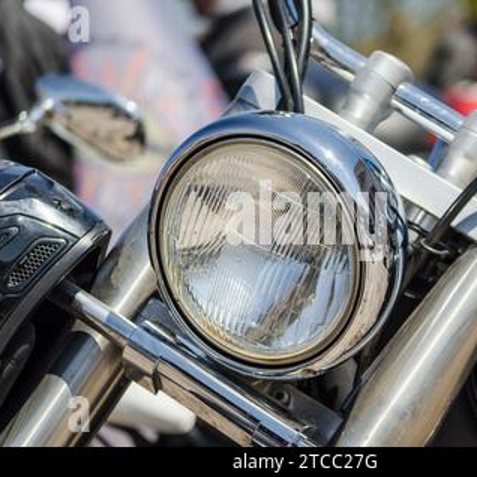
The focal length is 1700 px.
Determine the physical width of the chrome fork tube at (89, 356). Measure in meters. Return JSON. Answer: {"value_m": 0.05}
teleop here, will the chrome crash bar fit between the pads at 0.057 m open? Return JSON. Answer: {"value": true}
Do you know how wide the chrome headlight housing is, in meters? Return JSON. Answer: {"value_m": 0.19}
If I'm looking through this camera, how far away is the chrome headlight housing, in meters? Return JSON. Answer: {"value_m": 1.22}
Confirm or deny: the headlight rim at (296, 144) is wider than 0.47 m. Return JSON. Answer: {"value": false}
